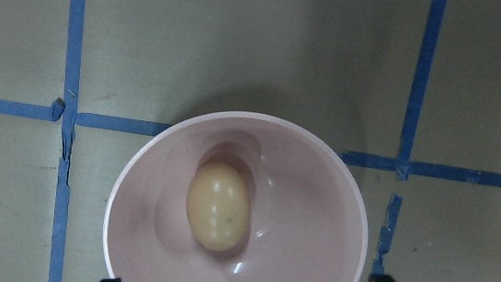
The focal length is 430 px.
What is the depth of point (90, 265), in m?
0.32
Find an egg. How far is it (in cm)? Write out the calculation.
Location: (218, 199)
Endpoints: (218, 162), (218, 251)
Apparent size = 251 − 162 = 89 px
True size ≈ 5.8 cm
Distance = focal length × true size / apparent size = 430 × 5.8 / 89 = 28.0 cm
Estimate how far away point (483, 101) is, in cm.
29.0
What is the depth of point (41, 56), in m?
0.29
